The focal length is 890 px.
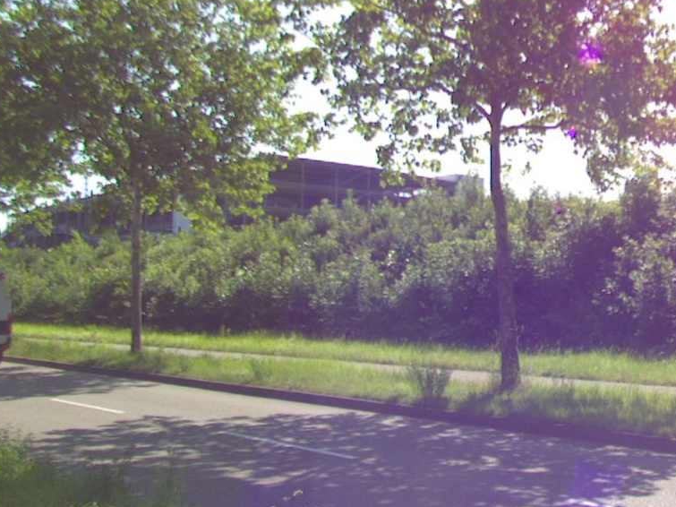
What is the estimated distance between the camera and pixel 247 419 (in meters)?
13.7

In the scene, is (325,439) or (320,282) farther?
(320,282)

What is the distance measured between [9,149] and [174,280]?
84.2 feet

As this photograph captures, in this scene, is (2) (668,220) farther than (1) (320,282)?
No

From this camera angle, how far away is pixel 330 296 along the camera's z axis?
127 ft

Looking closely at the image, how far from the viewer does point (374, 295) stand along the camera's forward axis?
118ft

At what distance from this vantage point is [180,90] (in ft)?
85.8

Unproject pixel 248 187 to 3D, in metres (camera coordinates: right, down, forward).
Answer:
(-2.55, -1.92, 28.13)

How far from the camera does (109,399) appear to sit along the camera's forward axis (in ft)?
57.2

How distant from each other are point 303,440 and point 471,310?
19.9 metres

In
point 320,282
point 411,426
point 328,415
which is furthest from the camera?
point 320,282

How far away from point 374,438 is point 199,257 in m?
40.7

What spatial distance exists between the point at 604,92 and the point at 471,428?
5127 millimetres

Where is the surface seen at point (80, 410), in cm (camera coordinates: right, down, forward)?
(-401, 246, 1544)

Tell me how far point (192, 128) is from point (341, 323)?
44.3 ft

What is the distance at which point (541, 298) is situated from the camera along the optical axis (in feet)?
93.1

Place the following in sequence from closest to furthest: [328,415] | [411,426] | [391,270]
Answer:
[411,426]
[328,415]
[391,270]

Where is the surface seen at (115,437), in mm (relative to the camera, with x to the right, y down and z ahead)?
(-2692, 2235, 11916)

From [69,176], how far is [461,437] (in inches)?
901

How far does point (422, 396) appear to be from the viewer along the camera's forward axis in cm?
1392

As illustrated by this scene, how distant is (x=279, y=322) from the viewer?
40.4 meters

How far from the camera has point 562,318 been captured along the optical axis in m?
27.8

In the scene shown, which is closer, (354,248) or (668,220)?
(668,220)
